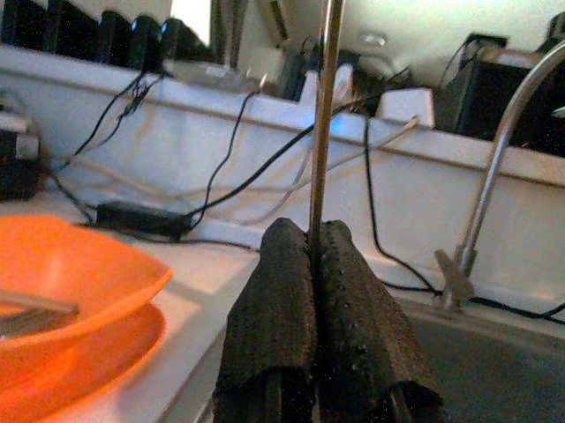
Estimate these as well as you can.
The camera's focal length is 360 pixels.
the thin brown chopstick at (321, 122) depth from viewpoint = 76 millimetres.
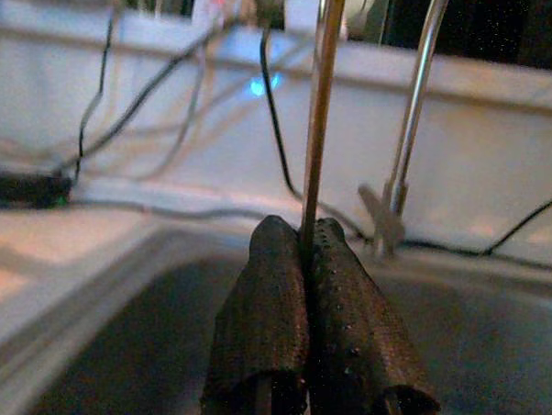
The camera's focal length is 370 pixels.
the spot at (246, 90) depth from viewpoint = 439 millimetres.
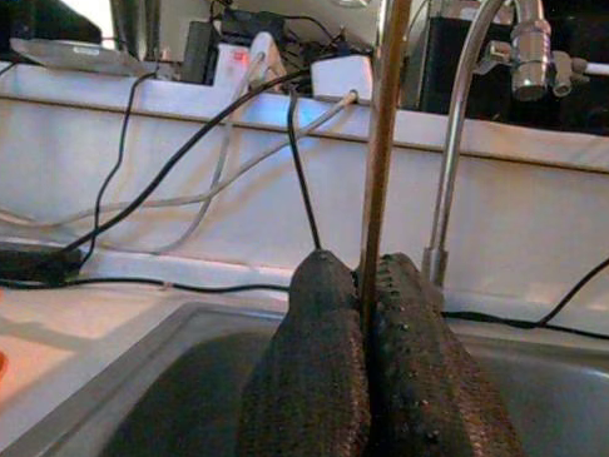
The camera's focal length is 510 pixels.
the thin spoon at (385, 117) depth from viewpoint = 70 millimetres.
